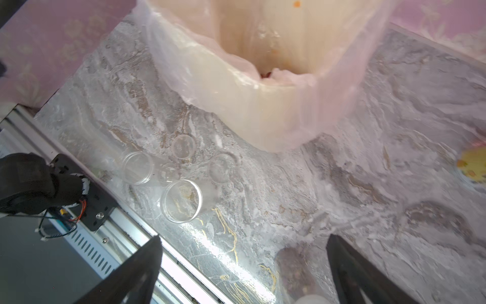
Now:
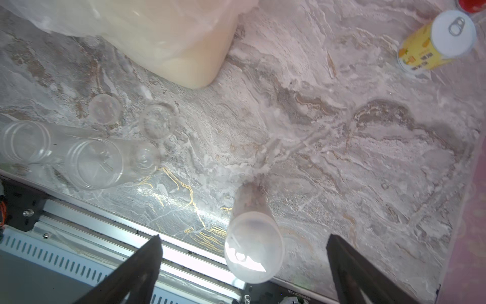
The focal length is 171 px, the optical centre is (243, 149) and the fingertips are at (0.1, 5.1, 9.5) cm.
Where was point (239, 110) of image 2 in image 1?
[294, 176]
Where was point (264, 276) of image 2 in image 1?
out of view
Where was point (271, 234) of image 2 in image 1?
out of view
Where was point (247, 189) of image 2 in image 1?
[290, 255]
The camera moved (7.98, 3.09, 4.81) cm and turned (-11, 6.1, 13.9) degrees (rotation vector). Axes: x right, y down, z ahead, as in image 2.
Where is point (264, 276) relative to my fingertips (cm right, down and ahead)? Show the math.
Same point in image 1: out of view, so can't triangulate
Depth by eye: about 14.9 cm
Right of the camera: about 1.8 cm
Down from the camera: about 10.4 cm
From the fingertips = (right, down, depth) - fingertips = (1.8, 10.4, 14.9) - (0.1, 5.1, 9.5) = (1.7, 5.3, 5.4) cm
Between the fingers? no
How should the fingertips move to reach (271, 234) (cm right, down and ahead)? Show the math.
Same point in image 1: out of view, so can't triangulate
Depth by eye: about 15.3 cm
Right of the camera: about 2.6 cm
Down from the camera: about 7.2 cm
From the fingertips = (right, down, depth) - fingertips = (2.6, 7.2, 15.3) - (0.1, 5.1, 9.5) = (2.5, 2.1, 5.8) cm
Between the fingers? no
